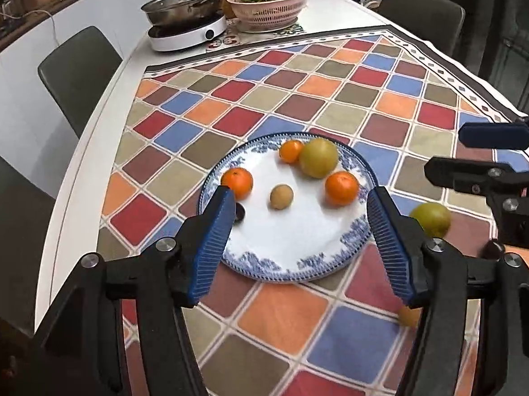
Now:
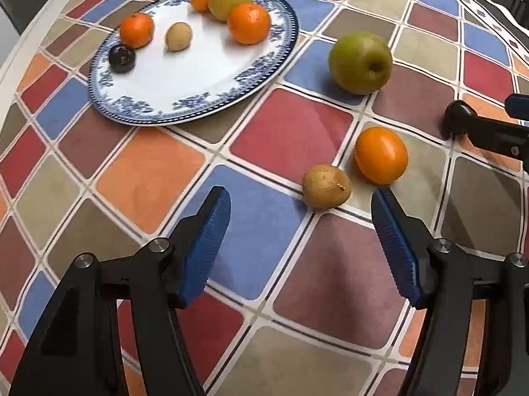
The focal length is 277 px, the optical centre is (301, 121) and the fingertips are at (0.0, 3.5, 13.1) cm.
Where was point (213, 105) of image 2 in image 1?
[331, 265]
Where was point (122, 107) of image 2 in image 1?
[250, 264]
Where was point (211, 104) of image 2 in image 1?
[329, 265]
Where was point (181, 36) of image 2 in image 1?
[284, 197]
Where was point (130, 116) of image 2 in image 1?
[262, 273]
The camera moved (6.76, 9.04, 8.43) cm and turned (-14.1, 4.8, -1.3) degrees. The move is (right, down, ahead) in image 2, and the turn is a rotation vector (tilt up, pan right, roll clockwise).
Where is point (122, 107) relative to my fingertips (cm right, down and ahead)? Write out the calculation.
Match in image 1: (250, 264)
Lens distortion: too large to triangulate
Estimated depth ≈ 19.0 cm
Right of the camera ≈ -14.5 cm
Down from the camera ≈ -1.2 cm
Offset = (right, down, depth) − fingertips = (-14.5, -1.2, 19.0) − (0.0, 3.5, 13.1) = (-14.5, -4.7, 5.9) cm
If I closed now, would that point be between the fingertips? no
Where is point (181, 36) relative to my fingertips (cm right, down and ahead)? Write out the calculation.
Match in image 1: (284, 197)
Lens distortion: too large to triangulate
Estimated depth ≈ 23.4 cm
Right of the camera ≈ -11.3 cm
Down from the camera ≈ -8.0 cm
Offset = (right, down, depth) − fingertips = (-11.3, -8.0, 23.4) − (0.0, 3.5, 13.1) = (-11.3, -11.5, 10.3) cm
If I closed now, would that point be between the fingertips? no
